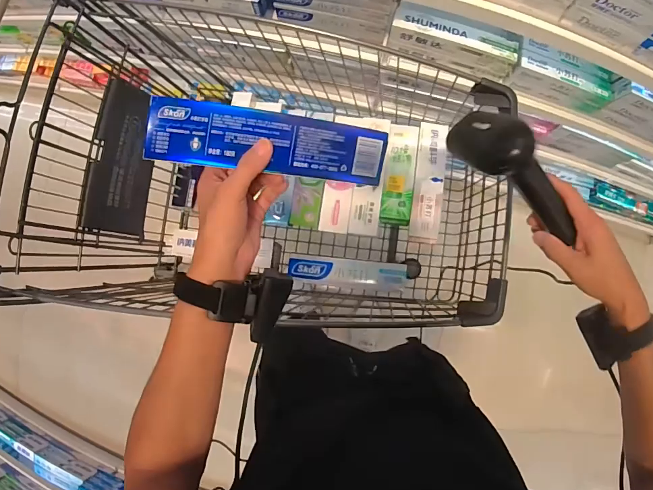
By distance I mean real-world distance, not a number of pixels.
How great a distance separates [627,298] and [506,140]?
18.7cm

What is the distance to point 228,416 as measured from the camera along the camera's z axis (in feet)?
2.652

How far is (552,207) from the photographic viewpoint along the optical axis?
0.344m

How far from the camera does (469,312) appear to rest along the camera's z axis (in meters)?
0.546

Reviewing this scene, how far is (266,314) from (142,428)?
0.531ft

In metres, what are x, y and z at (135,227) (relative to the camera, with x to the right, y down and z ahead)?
(-0.349, -0.028, 0.701)

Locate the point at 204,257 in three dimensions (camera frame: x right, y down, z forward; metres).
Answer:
(-0.107, 0.012, 0.352)

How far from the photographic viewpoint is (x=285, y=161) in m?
0.373

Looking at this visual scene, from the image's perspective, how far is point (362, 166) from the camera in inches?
15.78

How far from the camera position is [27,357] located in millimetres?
1295

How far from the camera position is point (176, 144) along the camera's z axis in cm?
33.7

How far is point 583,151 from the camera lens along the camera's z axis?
0.870 meters

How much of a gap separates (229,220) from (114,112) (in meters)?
0.438

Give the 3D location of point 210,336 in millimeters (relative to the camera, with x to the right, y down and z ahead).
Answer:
(-101, 81, 349)

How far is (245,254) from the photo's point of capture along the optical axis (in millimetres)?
375
